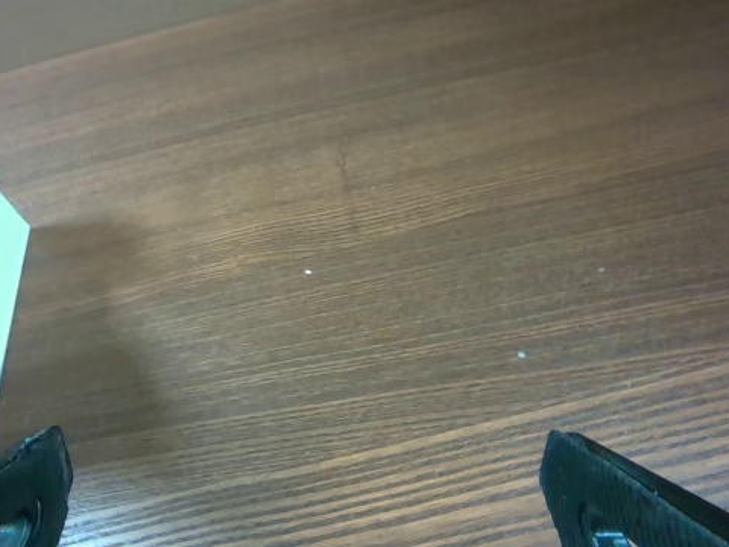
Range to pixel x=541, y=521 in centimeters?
19.3 cm

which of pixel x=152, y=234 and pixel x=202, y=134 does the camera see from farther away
pixel x=202, y=134

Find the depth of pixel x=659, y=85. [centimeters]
35.9 cm

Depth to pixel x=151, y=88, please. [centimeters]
44.1 cm

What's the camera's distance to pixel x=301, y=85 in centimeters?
41.2 cm

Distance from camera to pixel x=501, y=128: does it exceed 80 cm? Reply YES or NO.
NO

